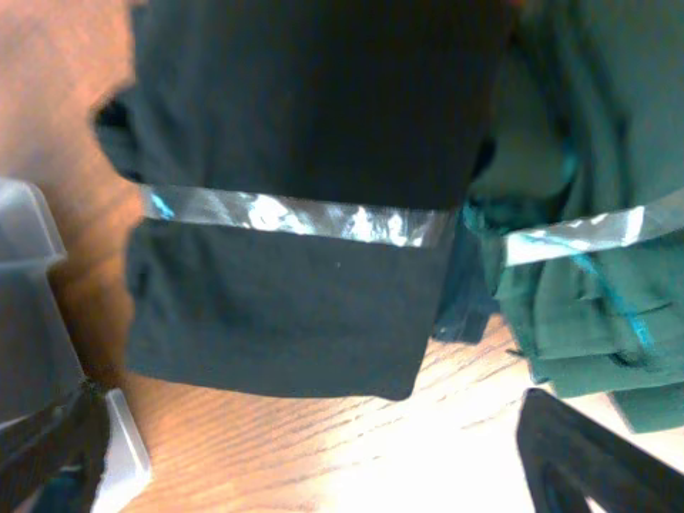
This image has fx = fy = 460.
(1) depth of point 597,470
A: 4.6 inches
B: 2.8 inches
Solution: B
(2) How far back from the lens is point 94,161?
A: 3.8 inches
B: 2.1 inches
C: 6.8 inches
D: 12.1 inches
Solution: D
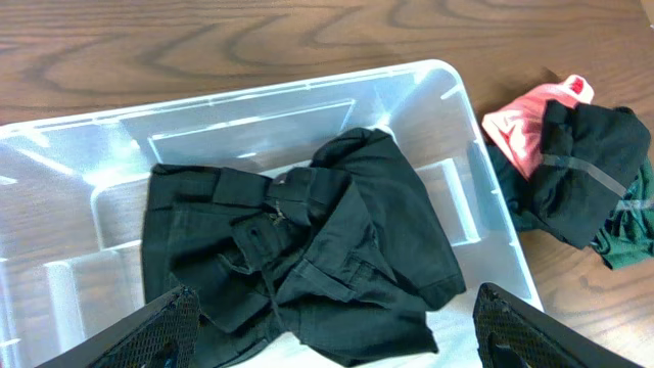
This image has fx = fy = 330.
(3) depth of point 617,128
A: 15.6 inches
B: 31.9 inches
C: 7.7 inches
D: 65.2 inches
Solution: A
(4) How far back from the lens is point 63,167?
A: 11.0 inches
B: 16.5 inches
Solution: A
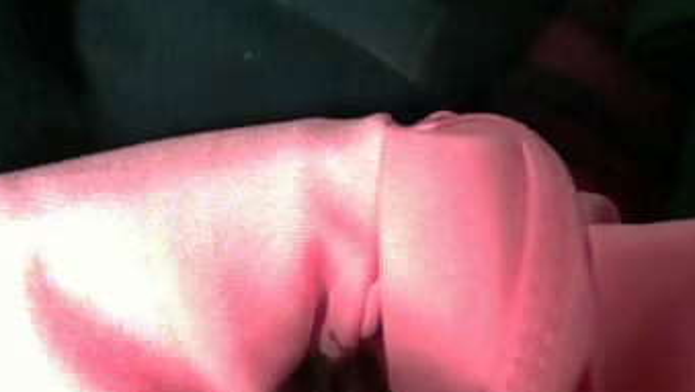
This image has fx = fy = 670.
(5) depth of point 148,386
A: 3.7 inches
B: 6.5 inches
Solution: A
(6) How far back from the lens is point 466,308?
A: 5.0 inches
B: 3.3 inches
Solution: B
